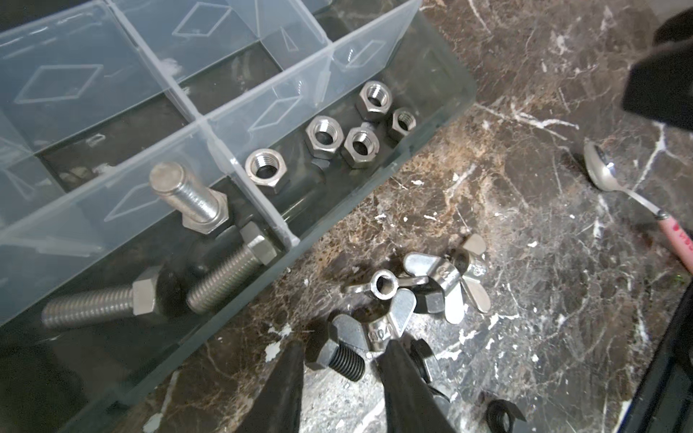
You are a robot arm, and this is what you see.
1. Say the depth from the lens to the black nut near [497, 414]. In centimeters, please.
Around 16.2 centimeters
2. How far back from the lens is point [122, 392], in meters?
Around 0.086 meters
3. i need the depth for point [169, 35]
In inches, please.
Around 5.0 inches
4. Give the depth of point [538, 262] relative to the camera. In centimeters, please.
Around 20.3 centimeters
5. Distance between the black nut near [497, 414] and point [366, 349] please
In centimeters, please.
Around 10.2 centimeters
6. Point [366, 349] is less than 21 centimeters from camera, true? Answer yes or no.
Yes
